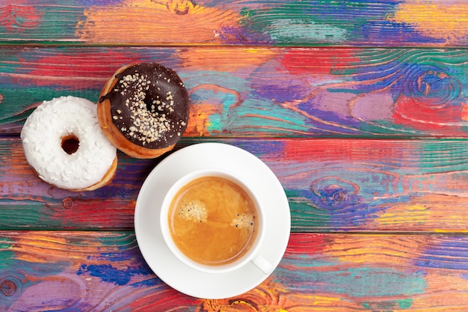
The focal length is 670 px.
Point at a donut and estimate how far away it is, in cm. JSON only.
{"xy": [69, 145], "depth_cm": 67.8}
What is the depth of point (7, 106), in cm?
69.0
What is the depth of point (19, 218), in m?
0.689
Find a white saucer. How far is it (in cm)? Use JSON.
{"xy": [163, 252], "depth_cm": 66.6}
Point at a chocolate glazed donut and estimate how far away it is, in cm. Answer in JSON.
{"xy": [143, 109], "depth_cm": 63.8}
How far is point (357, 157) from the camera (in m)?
0.707
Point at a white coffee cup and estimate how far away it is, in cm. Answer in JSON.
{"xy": [244, 258], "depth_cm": 63.4}
